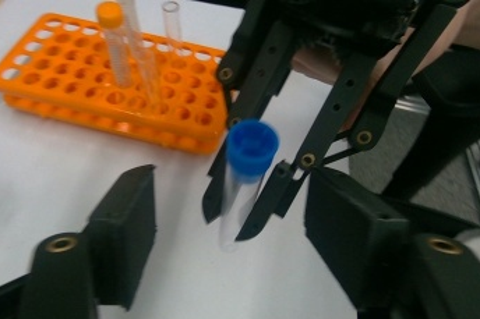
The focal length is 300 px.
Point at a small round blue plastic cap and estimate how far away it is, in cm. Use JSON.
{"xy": [251, 139], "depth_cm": 10.6}
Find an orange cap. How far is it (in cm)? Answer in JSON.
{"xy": [110, 13], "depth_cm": 23.4}
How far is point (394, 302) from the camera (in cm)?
7.0
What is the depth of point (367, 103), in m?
0.12
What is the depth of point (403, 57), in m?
0.11
